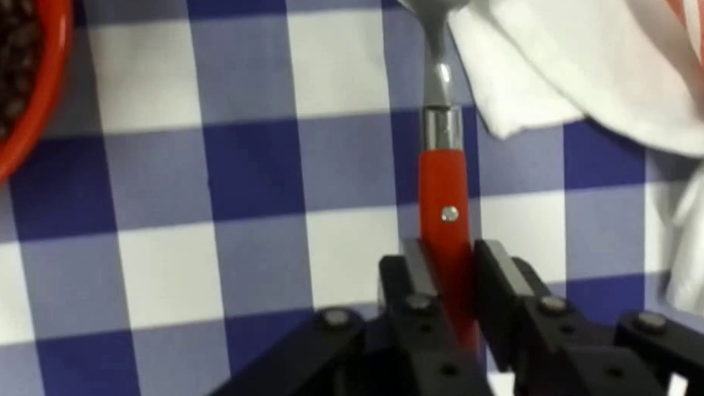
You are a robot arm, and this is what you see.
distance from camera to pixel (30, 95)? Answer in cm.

20.9 centimeters

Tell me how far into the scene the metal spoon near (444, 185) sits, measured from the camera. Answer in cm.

16.2 centimeters

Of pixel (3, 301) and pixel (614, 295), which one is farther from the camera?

pixel (614, 295)

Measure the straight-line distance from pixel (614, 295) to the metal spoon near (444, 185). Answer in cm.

15.6 centimeters

